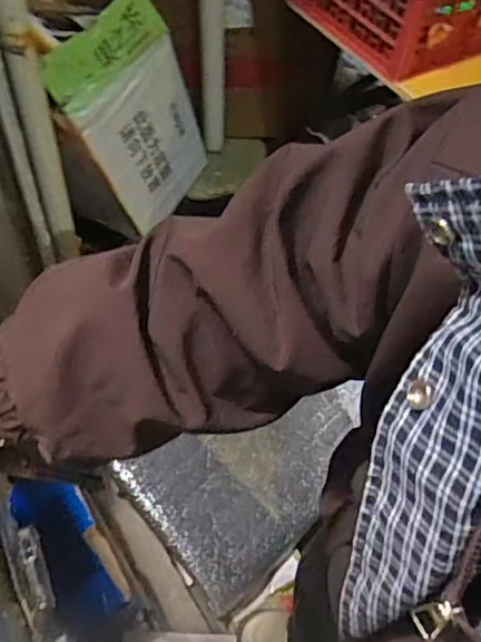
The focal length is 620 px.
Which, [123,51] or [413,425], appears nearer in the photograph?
[413,425]

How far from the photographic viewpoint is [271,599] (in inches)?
48.03

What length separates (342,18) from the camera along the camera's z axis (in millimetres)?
990

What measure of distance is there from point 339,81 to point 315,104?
0.094 m

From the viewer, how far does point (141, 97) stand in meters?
1.148

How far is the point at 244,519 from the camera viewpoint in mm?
1203

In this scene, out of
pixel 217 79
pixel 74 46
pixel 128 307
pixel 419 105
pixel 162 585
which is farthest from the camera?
pixel 217 79

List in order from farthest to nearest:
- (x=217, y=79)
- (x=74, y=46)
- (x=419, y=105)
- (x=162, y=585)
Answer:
(x=217, y=79)
(x=162, y=585)
(x=74, y=46)
(x=419, y=105)

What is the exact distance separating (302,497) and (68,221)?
0.731 metres

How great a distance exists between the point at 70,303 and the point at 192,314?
7.2cm

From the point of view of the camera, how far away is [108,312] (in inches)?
14.14

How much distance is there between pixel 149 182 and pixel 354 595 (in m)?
1.110

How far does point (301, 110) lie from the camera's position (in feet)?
4.668

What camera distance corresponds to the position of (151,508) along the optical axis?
112.9 centimetres

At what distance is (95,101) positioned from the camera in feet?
3.467

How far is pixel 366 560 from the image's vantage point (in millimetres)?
271

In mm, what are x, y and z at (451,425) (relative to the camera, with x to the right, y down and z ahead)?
(71, 35, 208)

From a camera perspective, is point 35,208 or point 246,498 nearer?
point 35,208

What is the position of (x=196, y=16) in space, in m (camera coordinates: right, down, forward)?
(-0.091, -0.633, 1.252)

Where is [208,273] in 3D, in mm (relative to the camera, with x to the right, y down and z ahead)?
(-18, -28, 361)

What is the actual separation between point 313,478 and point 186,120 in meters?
0.794

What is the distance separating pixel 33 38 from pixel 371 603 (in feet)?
3.178

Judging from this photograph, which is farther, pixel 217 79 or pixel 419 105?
pixel 217 79
